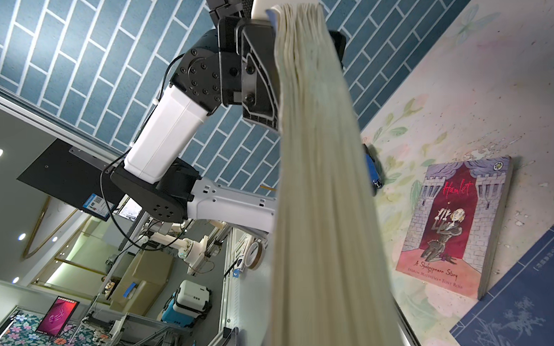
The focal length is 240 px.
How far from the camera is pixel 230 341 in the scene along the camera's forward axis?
70.6 centimetres

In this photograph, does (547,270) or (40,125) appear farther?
(40,125)

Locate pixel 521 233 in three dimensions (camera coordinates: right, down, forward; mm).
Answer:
(312, 71, 283)

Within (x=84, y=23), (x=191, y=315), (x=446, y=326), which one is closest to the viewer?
(x=446, y=326)

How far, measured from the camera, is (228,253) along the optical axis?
107.9 centimetres

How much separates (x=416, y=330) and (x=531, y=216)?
34.6 cm

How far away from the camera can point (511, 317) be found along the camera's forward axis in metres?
0.25

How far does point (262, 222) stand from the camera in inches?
17.08

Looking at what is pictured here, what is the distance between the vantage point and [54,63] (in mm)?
609

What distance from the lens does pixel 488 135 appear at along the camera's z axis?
0.38 m

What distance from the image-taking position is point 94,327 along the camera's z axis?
2.47 meters

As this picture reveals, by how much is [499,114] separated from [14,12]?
37.93 inches

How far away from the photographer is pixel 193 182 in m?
0.42

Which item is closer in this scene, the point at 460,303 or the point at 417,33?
the point at 460,303

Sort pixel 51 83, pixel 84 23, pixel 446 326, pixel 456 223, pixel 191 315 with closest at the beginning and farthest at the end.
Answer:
pixel 446 326 → pixel 456 223 → pixel 84 23 → pixel 51 83 → pixel 191 315

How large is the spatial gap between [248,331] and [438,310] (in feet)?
1.69

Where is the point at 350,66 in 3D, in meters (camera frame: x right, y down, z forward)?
(0.208, -0.277, 0.670)

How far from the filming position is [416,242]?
386mm

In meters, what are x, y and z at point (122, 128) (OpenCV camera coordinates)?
(-0.408, -0.110, 0.683)

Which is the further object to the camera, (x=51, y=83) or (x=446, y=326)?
(x=51, y=83)

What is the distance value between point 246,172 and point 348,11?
0.50m

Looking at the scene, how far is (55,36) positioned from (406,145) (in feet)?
2.67

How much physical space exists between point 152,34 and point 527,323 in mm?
804
